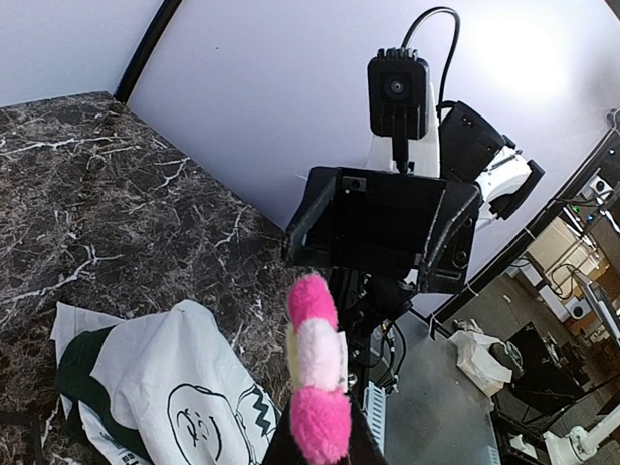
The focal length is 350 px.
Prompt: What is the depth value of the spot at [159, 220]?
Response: 525 millimetres.

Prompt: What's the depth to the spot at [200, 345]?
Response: 213 millimetres.

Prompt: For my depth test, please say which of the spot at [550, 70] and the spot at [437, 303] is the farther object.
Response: The spot at [437, 303].

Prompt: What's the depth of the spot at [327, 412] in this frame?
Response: 64 millimetres.

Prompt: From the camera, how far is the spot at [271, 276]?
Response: 613 millimetres.

